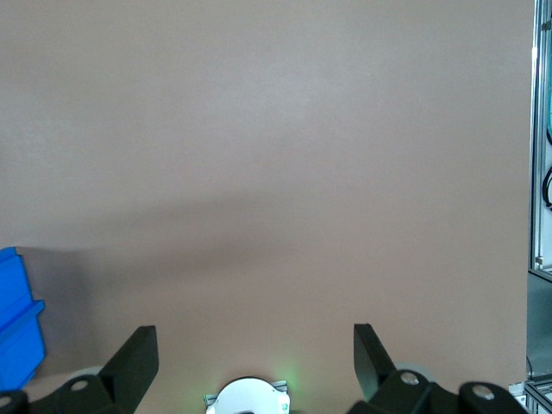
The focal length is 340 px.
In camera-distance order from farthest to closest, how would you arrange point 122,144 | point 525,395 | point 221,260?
point 525,395
point 221,260
point 122,144

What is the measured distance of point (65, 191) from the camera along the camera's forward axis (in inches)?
24.56

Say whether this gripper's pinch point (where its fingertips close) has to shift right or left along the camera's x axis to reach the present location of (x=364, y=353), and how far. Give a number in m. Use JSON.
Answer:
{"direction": "right", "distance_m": 0.044}

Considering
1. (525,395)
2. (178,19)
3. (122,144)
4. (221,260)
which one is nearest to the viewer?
(178,19)

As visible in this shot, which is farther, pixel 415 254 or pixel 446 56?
pixel 415 254

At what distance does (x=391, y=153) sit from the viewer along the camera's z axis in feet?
2.167

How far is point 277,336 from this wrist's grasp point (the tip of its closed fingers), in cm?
60.6

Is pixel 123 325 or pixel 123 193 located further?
pixel 123 325

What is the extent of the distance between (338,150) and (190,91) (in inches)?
11.75

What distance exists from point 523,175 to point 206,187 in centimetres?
65.5

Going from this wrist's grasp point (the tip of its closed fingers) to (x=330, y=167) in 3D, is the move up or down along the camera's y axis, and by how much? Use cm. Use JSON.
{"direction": "up", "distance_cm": 14.0}

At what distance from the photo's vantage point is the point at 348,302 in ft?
2.375

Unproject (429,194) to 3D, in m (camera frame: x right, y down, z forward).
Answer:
(0.311, -0.029, 0.686)

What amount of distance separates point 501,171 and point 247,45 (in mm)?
571

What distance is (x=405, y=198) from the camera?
684 millimetres

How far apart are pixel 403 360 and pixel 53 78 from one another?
91.8 cm

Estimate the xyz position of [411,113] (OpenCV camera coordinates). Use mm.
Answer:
(260, -185, 647)

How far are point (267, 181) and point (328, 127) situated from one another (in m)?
0.156

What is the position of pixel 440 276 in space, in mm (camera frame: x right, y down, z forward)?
(356, 150, 729)

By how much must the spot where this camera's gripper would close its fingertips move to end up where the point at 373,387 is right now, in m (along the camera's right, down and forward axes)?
(0.045, 0.004, -0.046)

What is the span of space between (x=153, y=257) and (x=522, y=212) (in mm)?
781

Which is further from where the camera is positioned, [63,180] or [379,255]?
[379,255]

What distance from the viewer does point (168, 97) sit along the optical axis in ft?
1.981

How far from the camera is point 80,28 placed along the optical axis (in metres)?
0.568

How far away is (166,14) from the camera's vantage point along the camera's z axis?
57.4cm

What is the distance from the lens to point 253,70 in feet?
1.987

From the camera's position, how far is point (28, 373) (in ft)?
2.009
